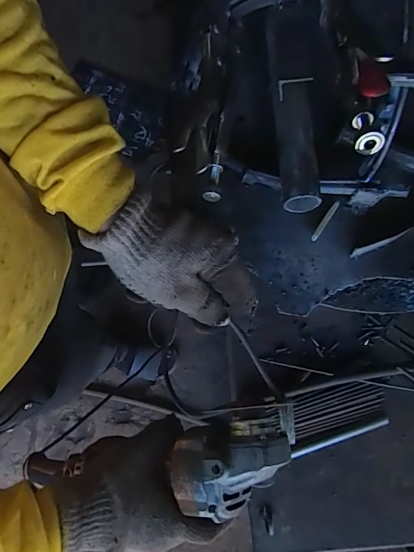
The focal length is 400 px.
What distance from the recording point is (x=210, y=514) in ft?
1.05

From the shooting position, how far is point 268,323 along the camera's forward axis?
2.244ft

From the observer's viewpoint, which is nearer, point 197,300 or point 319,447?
point 197,300

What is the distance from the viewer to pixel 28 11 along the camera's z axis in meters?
0.25

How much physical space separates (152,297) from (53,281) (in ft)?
0.29

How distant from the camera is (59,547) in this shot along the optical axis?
308 mm

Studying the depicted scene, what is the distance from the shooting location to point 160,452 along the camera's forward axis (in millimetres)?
351

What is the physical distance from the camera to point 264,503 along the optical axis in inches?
23.59

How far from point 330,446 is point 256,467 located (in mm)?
369

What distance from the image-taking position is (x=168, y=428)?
1.213ft

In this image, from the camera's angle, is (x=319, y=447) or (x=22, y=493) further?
(x=319, y=447)

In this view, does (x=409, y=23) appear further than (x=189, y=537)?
No

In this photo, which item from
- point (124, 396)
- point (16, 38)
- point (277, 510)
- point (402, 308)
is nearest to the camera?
point (16, 38)

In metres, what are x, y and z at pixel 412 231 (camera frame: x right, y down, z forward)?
(0.198, -0.043, 0.381)

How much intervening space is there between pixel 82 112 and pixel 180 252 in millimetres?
111

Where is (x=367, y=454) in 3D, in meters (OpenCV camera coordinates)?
(0.255, 0.284, 0.625)

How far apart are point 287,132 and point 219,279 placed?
15.7 cm

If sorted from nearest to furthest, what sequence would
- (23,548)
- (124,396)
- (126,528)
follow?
(23,548) → (126,528) → (124,396)

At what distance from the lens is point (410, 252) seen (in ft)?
1.24

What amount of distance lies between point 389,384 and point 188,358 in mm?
635

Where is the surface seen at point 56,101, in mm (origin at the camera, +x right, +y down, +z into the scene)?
(-95, -110, 252)

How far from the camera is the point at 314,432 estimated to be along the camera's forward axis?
0.62 m

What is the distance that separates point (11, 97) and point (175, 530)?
1.133 ft
